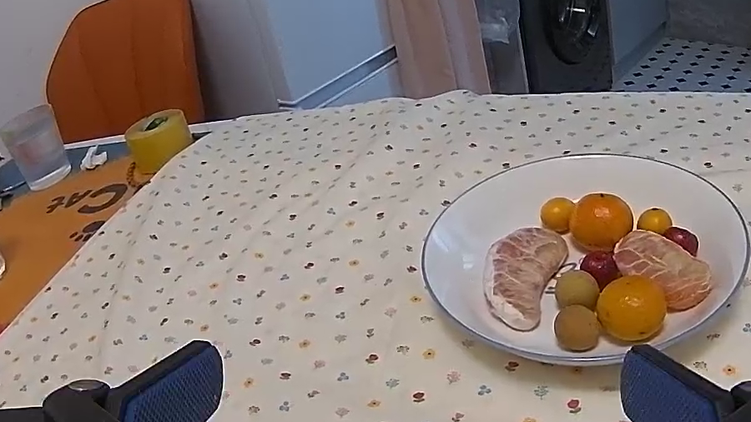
**Question:** Do you know how wide the peeled pomelo segment at pixel (522, 276) is?
**Answer:** ~4.2 cm.

**Question:** Now find how far the large orange at pixel (602, 220) is from the peeled citrus at pixel (664, 270).
**Answer:** ~6.2 cm.

**Question:** Report the point-to-point distance between the white plate at pixel (727, 224) and the peeled pomelo segment at pixel (522, 276).
**Answer:** ~13.7 cm.

**Question:** What's farther from the viewpoint: the white plate at pixel (727, 224) or the flowered cloth at pixel (318, 266)?
**Answer:** The flowered cloth.

